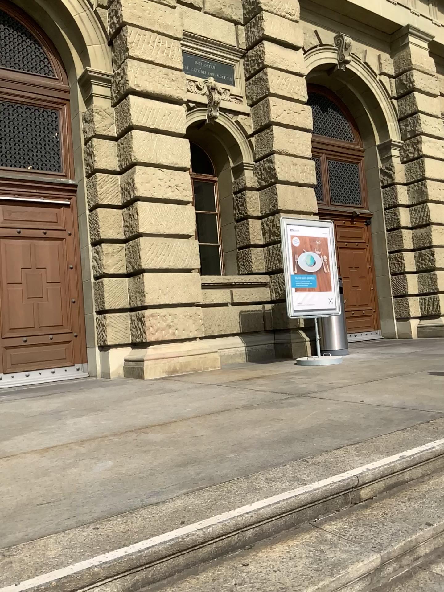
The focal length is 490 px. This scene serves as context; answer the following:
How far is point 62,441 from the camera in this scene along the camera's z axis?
3.15 meters

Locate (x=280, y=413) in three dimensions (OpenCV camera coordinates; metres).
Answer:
(0.41, 0.87, 3.43)

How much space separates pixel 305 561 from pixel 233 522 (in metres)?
0.27

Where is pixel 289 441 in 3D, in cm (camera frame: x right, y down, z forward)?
(37, 83, 270)

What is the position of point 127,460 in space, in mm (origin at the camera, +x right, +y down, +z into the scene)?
(-485, 883, 2551)

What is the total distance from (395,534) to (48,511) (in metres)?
1.33

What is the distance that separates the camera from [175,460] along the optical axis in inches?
98.0

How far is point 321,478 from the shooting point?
2.08 meters

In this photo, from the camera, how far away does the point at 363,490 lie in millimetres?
2195

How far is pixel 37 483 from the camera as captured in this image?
7.54 ft

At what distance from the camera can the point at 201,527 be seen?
169cm

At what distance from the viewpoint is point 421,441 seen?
2439mm

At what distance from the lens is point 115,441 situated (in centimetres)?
299

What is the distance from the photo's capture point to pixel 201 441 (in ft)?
9.27

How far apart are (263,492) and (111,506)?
603 mm
